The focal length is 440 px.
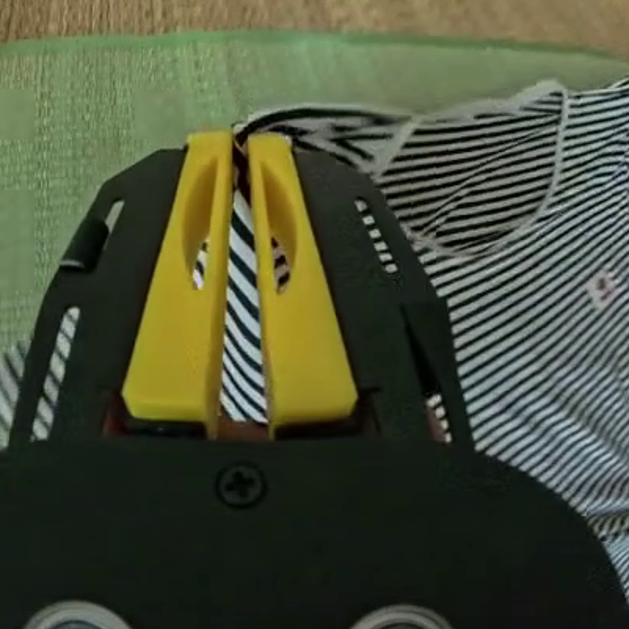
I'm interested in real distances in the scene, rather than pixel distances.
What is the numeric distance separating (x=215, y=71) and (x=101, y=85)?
0.398 feet

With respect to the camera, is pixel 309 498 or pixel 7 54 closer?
pixel 309 498

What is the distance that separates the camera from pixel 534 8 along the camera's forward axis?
0.663 metres

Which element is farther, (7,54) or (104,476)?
(7,54)

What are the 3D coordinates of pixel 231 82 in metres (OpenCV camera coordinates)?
(-0.082, -0.233, 0.402)

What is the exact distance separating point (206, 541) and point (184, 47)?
46.6cm

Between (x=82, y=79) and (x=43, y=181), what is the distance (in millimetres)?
116

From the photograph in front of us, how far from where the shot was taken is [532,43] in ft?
2.049

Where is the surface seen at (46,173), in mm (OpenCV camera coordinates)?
(-232, -109, 323)

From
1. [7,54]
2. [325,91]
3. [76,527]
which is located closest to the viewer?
[76,527]

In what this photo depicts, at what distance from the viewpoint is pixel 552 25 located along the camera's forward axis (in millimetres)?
673

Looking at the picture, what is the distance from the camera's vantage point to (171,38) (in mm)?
384

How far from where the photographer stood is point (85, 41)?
1.137 ft

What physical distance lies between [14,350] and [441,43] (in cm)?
62.7

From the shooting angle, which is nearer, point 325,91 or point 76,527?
point 76,527

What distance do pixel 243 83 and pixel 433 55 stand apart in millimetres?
286

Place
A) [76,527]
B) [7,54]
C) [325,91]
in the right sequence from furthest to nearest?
[325,91]
[7,54]
[76,527]

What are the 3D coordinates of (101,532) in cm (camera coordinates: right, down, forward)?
(-2.5, 3.0, 5.2)

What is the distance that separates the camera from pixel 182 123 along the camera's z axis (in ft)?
1.238

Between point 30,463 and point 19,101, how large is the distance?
410 millimetres

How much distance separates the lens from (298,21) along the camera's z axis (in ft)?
1.474

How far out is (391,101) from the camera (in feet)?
1.559

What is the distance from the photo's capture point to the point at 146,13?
0.377 m
